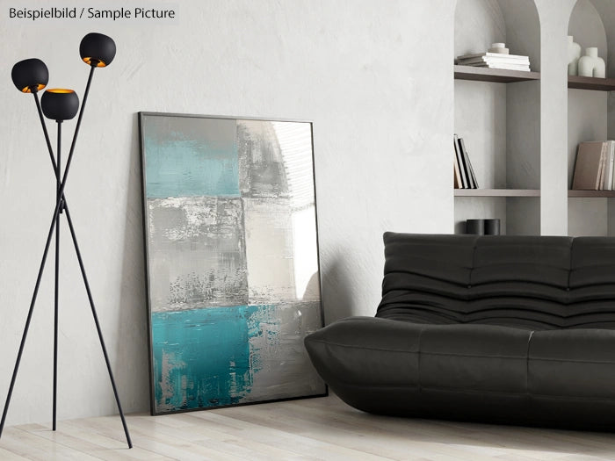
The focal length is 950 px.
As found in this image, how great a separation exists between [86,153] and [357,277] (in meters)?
1.68

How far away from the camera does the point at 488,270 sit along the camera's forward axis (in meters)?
4.62

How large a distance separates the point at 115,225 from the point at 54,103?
83 centimetres

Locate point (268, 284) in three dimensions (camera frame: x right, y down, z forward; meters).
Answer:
(-0.20, 0.28, 4.84)

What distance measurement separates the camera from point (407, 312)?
4.75m

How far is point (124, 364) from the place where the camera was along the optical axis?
14.9 ft

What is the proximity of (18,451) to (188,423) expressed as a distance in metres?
0.82

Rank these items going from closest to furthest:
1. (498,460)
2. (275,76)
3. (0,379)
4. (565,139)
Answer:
(498,460)
(0,379)
(275,76)
(565,139)

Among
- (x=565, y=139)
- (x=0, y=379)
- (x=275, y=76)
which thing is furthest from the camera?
(x=565, y=139)

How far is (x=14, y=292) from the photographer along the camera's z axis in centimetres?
423

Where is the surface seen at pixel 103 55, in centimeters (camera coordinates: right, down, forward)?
(-82, -70, 384)

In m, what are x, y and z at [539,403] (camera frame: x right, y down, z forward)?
(0.95, 0.71, 3.89)

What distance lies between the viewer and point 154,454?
3.64 m

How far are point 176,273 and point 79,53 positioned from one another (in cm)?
112

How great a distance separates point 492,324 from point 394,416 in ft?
2.14

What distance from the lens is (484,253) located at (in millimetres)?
4645

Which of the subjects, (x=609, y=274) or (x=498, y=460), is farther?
(x=609, y=274)

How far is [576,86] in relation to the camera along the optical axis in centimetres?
648

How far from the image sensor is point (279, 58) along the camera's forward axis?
497 cm

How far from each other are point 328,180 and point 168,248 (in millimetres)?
1055

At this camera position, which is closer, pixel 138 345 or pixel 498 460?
pixel 498 460

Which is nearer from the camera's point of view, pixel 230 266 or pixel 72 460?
pixel 72 460

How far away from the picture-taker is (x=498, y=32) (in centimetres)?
633
